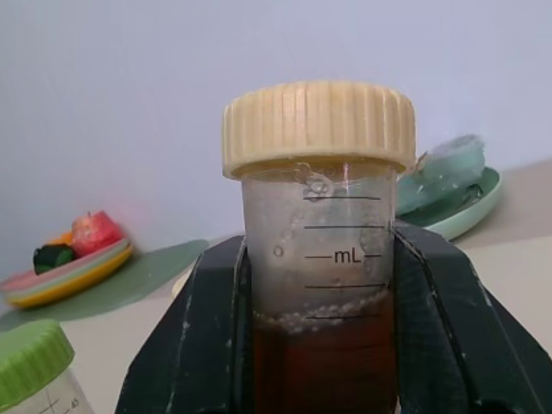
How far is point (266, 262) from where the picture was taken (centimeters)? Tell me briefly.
Somewhere near 8.5cm.
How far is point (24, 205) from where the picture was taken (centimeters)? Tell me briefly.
Somewhere near 84.5cm.
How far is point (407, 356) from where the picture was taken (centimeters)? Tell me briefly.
Somewhere near 8.1cm.
